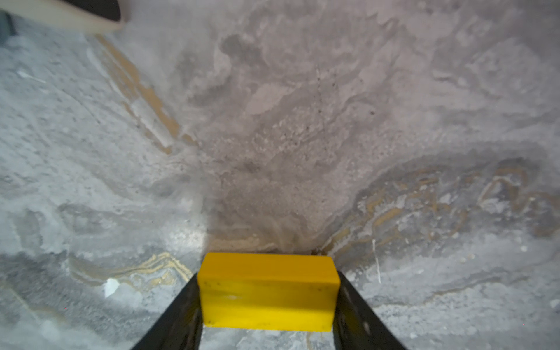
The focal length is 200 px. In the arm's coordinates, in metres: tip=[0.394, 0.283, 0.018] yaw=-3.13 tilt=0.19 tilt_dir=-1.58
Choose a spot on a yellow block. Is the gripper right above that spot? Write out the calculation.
Yellow block: at (268, 291)
Spot straight below the gripper: (270, 284)
Error right in the picture ≈ -0.001 m
Error up in the picture ≈ 0.010 m, after correcting for the viewing angle (in raw pixels, the point is below the landing spot)
Picture right, in the arm's axes = (cos(yaw), sin(yaw)) = (cos(-3.13), sin(-3.13)) = (-1.000, -0.012)
Picture up, in the arm's axes = (-sin(yaw), cos(yaw)) = (0.012, -1.000)
Move = error right × picture right + error up × picture up = -0.001 × (-1.000, -0.012) + 0.010 × (0.012, -1.000) = (0.001, -0.010) m
Goal = tip + move = (0.394, 0.283) + (0.001, -0.010) = (0.395, 0.273) m
Length of the move = √(0.001² + (-0.010)²) = 0.010 m
Lined up (within 0.02 m)? 0.010 < 0.02, so yes
